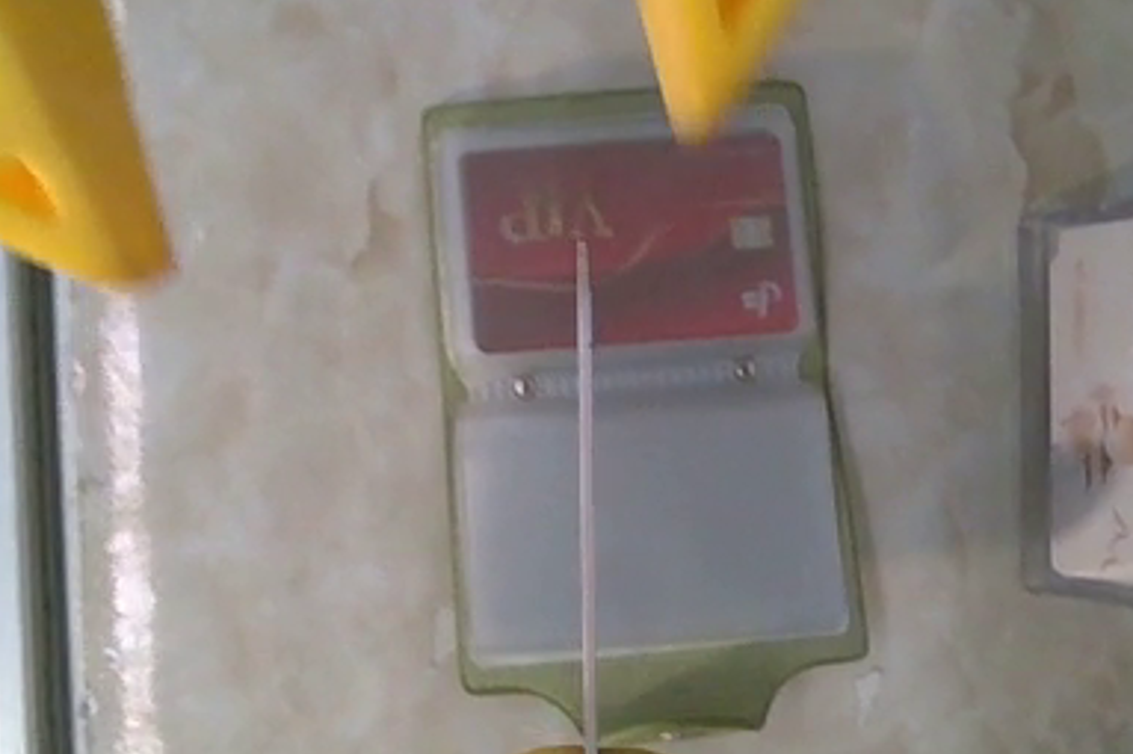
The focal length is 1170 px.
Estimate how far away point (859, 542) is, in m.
0.322
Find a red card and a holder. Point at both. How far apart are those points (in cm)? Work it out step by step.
Red card: at (622, 243), depth ~ 30.8 cm
Holder: at (667, 542), depth ~ 30.1 cm
Offset in the image plane ~ 7.9 cm
Depth offset = 30.8 - 30.1 = 0.7 cm
Straight-line distance = sqrt(offset in the image plane**2 + depth offset**2) = sqrt(7.9**2 + 0.7**2) = 7.9 cm
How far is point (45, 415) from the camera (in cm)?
31.7
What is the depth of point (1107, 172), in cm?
32.7
